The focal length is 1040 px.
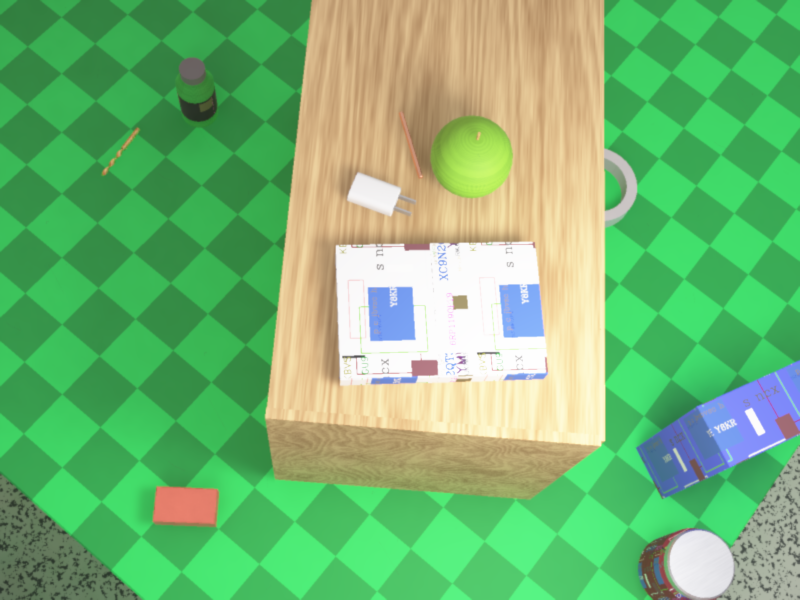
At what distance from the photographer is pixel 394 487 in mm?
1169

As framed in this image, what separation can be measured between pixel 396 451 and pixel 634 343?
1.349 ft

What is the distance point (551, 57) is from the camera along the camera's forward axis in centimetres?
103.0

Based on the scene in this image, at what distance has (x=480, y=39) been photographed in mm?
1030

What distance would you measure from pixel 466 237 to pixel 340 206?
0.12 metres

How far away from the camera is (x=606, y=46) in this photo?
1.40 metres

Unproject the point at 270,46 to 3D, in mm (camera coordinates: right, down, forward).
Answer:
(-168, -329, 1355)

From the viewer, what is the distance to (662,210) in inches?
52.15

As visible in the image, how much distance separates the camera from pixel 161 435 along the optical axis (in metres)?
1.18

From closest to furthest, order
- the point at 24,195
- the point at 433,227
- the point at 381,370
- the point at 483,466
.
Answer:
the point at 381,370, the point at 433,227, the point at 483,466, the point at 24,195

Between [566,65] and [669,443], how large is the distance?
41.6 centimetres

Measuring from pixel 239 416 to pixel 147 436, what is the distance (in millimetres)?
104

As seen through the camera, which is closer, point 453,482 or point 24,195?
point 453,482

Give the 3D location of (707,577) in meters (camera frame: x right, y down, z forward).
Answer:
(0.317, 0.286, 1.077)

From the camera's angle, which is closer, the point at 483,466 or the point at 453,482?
the point at 483,466

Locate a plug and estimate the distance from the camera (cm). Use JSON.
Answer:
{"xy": [377, 195], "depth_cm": 94.6}

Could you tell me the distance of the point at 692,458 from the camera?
1.08 meters

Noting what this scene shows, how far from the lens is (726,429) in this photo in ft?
3.35
